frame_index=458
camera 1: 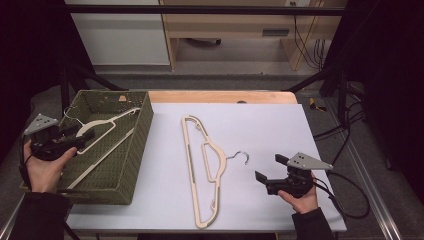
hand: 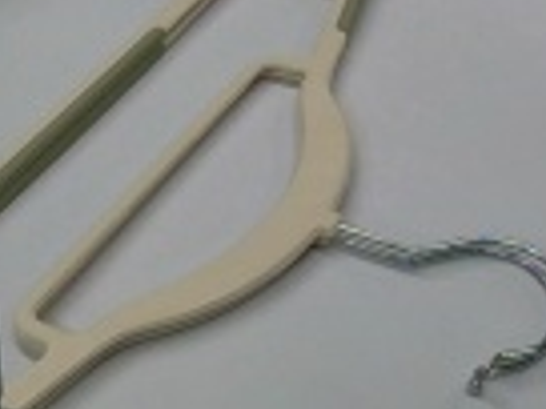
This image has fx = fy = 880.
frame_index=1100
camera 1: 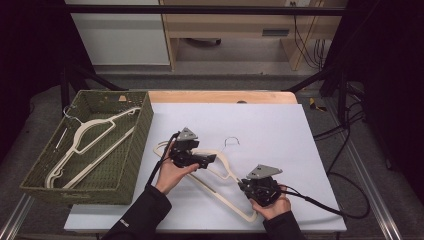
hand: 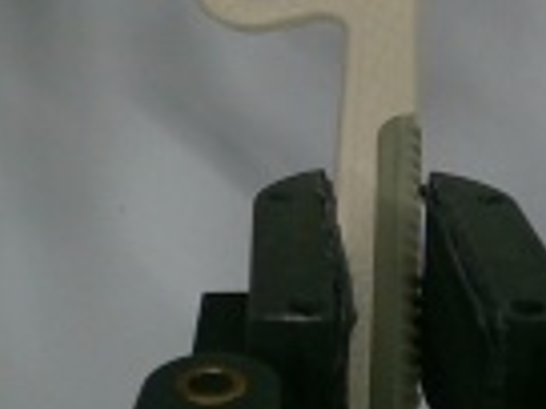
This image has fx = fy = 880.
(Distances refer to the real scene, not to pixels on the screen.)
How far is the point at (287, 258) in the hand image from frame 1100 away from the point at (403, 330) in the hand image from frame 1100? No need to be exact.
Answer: 17mm
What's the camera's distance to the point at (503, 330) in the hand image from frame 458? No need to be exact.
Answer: 248mm
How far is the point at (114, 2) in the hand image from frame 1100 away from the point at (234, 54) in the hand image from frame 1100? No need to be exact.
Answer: 29mm
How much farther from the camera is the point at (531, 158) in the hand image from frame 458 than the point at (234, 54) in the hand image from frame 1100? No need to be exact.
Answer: 120mm
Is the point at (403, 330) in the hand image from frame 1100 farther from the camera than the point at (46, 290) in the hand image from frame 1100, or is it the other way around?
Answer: The point at (46, 290) in the hand image from frame 1100
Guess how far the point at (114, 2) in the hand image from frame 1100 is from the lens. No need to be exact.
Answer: 184mm
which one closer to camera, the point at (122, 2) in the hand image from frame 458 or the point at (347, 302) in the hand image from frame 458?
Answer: The point at (347, 302) in the hand image from frame 458
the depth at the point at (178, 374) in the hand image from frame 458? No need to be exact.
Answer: 253mm
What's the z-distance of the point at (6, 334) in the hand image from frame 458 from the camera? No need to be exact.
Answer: 275mm
